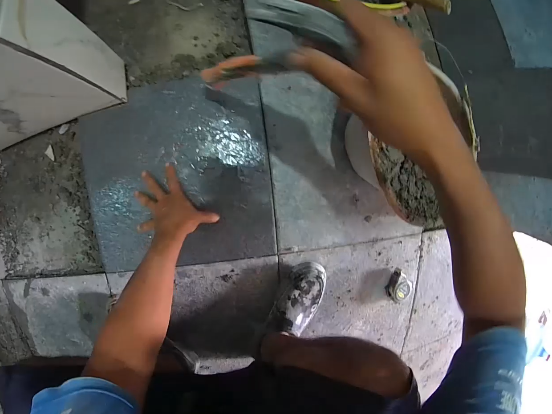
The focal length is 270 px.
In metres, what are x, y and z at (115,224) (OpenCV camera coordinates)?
(-0.343, 0.033, 0.516)

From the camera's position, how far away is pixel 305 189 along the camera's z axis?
1.915 feet

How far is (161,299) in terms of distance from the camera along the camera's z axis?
0.33 meters

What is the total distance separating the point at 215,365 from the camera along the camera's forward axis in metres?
0.61

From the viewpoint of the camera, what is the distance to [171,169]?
0.50m

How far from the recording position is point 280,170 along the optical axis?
57.0cm

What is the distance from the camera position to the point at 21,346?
0.48 m

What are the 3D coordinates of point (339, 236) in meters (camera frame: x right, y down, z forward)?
(0.147, 0.064, 0.616)

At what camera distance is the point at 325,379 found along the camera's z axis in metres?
0.24

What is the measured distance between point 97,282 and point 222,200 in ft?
1.19

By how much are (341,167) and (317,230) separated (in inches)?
5.79

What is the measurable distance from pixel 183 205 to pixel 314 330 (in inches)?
17.79

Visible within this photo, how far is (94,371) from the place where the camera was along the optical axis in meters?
0.21

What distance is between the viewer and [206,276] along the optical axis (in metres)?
0.57

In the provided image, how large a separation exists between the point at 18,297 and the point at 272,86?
0.88m

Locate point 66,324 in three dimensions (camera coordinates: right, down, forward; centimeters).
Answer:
(-55.1, 31.2, 52.3)

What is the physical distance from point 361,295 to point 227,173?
44.5 cm

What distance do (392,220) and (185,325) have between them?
0.56 m
